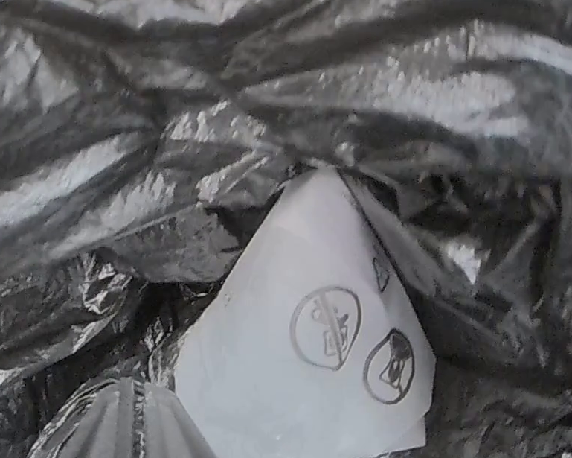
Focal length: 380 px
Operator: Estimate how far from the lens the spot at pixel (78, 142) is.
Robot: 6.0 cm
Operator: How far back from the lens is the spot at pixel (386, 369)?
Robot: 12.2 cm
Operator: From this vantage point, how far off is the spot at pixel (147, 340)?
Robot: 13.4 cm
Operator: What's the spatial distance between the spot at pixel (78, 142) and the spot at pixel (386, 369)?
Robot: 10.9 cm
